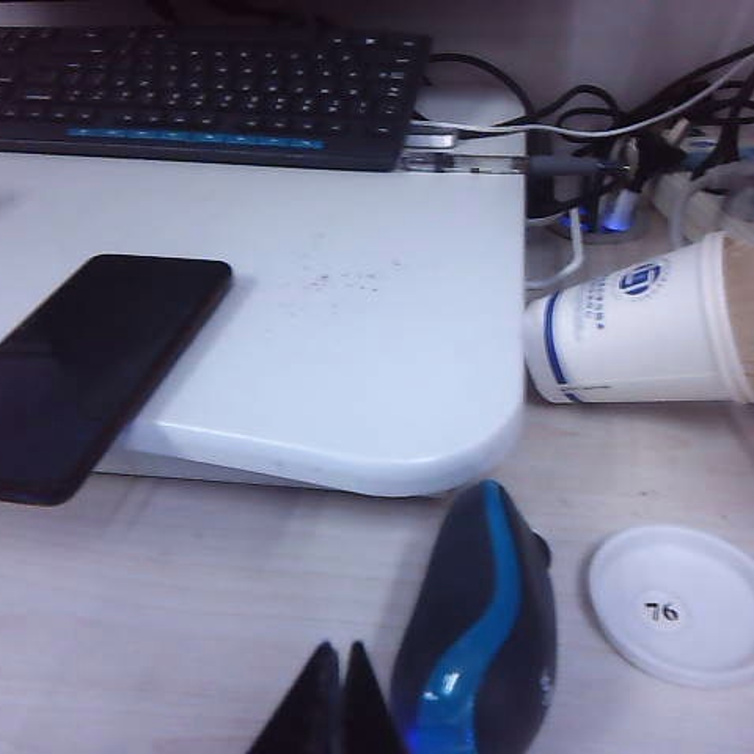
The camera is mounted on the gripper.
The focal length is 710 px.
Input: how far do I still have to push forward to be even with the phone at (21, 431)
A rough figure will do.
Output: 14 cm in the pointing direction.
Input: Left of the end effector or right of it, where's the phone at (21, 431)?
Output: I'm going with left.
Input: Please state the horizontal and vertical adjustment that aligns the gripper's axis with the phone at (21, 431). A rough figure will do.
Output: It's 13 cm left and 7 cm down in the gripper's frame.
